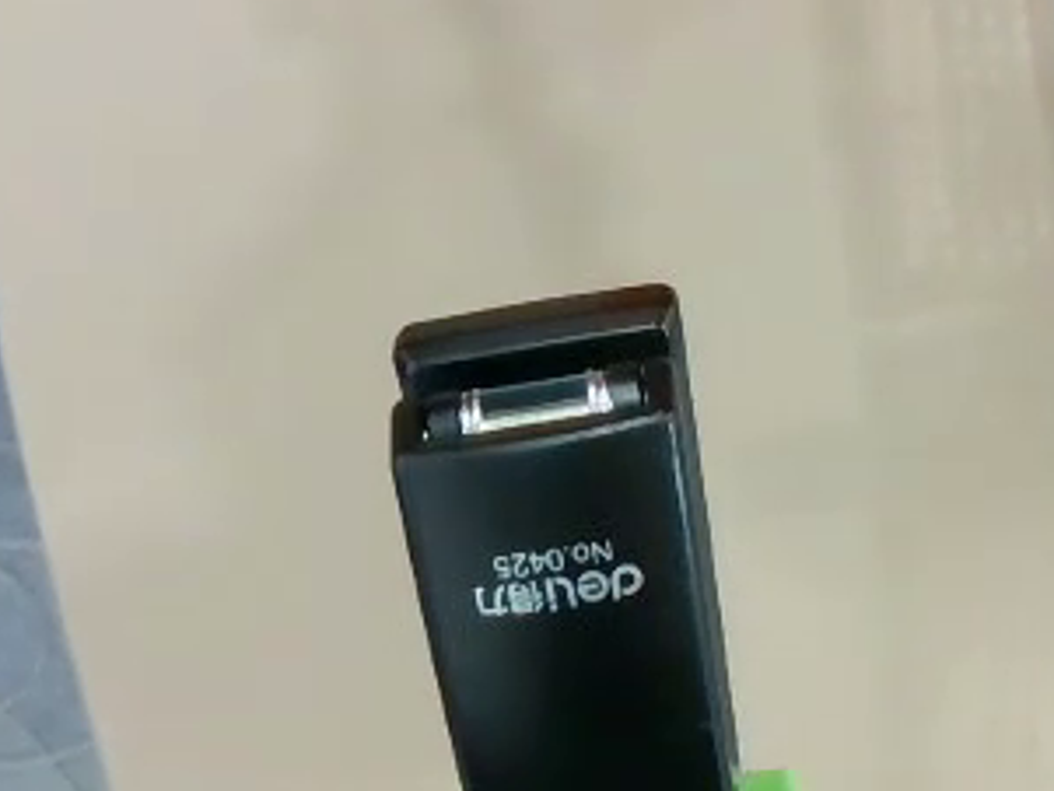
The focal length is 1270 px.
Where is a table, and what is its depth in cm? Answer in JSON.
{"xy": [519, 40], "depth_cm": 45.7}
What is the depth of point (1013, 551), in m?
0.522
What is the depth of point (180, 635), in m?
0.499
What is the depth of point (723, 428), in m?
0.498
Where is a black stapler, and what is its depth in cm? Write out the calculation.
Pixel: (576, 736)
Opposite edges: (464, 786), (735, 749)
Apparent size = √((735 − 464)² + (786 − 749)²) = 274 px
Real size ≈ 2.6 cm
Distance = focal length × real size / apparent size = 1270 × 2.6 / 274 = 12.1 cm
